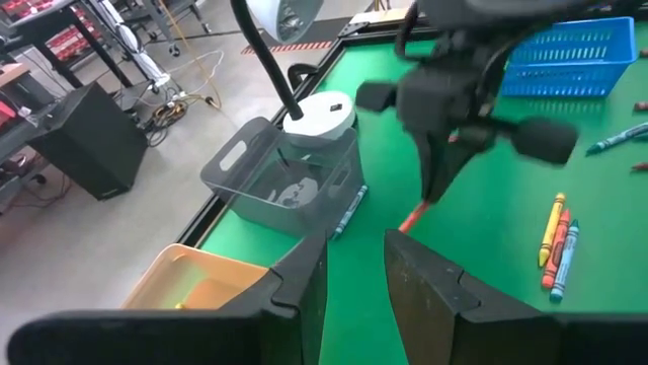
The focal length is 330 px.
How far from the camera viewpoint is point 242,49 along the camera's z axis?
346.8 centimetres

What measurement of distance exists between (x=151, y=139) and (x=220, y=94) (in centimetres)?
69.3

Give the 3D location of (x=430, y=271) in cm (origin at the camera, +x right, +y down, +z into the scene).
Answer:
(2.4, 1.9, 7.5)

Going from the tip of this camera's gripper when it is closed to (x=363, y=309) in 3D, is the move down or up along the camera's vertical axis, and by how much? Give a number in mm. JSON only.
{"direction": "down", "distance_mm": 110}

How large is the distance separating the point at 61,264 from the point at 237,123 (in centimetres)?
142.5

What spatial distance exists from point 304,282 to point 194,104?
10.435ft

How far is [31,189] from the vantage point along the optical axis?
9.123 feet

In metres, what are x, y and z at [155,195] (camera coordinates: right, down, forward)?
(-1.134, 0.064, 2.159)

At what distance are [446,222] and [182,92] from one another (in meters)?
3.277

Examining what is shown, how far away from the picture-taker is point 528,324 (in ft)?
0.136

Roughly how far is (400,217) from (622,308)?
21.3 cm

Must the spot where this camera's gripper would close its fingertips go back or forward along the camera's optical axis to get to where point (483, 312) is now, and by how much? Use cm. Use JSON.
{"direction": "back", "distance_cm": 5.3}

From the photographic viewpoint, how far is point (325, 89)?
66.5cm

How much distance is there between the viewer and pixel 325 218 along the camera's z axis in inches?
15.35

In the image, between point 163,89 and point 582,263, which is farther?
point 163,89

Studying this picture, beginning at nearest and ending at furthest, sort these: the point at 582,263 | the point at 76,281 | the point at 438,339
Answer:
the point at 438,339 < the point at 582,263 < the point at 76,281

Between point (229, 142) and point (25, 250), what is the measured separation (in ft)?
8.458

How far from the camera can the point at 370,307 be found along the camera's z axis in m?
0.339

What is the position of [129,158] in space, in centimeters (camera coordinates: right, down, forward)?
(-145.8, -19.8, 240.1)

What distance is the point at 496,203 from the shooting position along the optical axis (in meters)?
0.373

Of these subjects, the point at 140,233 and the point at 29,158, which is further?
the point at 29,158

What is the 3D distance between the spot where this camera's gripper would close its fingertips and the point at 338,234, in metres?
0.303

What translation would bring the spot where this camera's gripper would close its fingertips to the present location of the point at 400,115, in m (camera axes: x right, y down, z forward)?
(0.047, -0.074, 0.147)

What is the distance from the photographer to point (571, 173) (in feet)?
1.204

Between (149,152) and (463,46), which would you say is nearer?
(463,46)

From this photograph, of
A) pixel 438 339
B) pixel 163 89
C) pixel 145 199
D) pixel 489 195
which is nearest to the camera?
pixel 438 339

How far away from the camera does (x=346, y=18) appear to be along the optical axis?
10.273ft
